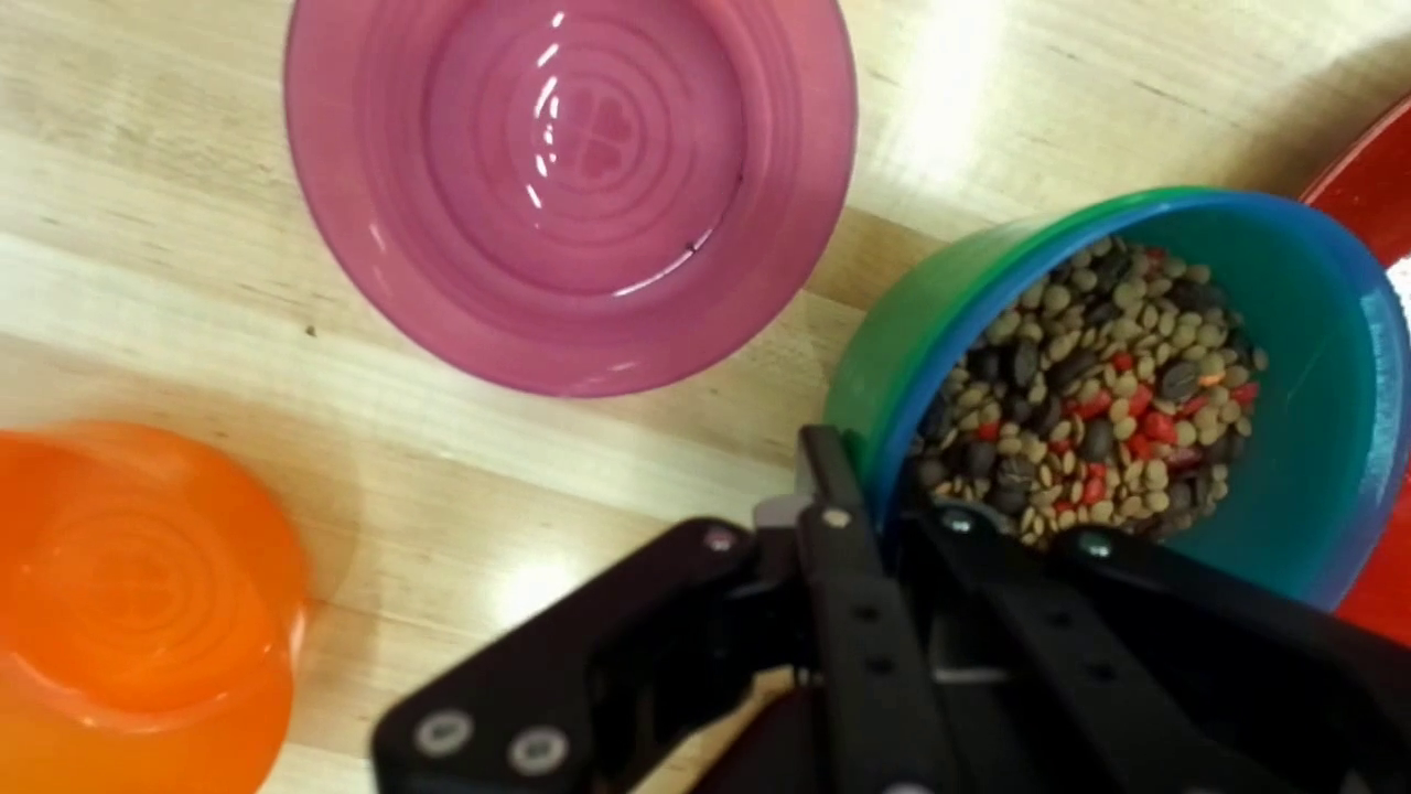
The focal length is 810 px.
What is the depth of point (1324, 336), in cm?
18.0
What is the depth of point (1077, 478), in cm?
20.9
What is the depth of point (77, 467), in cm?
21.8
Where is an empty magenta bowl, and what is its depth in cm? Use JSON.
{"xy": [584, 143], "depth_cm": 21.6}
